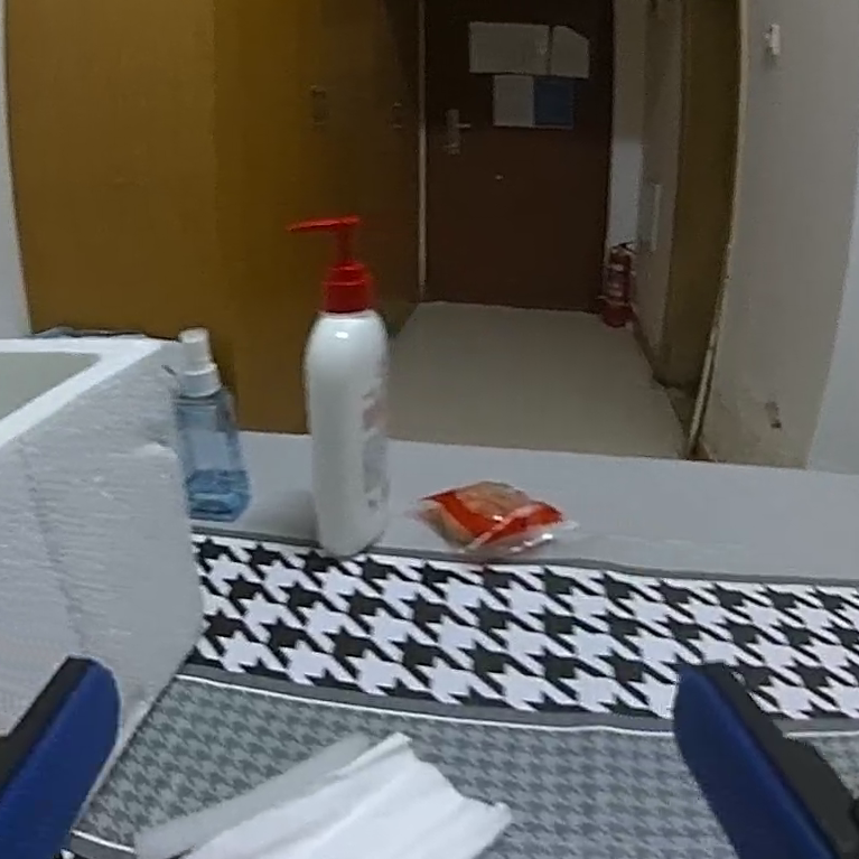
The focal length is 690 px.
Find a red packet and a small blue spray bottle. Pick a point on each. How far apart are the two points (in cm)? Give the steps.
Red packet: at (489, 514), depth ≈ 42.1 cm
Small blue spray bottle: at (205, 445), depth ≈ 44.6 cm
Offset in the image plane ≈ 19.0 cm
Depth offset = 44.6 - 42.1 = 2.5 cm
Straight-line distance = √(offset in the image plane² + depth offset²) = √(19.0² + 2.5²) = 19.2 cm
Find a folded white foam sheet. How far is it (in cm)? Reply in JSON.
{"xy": [332, 848], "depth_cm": 23.5}
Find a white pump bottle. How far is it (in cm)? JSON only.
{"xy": [347, 423], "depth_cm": 38.2}
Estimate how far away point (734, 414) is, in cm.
175.8
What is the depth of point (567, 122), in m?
3.312
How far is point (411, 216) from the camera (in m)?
3.437
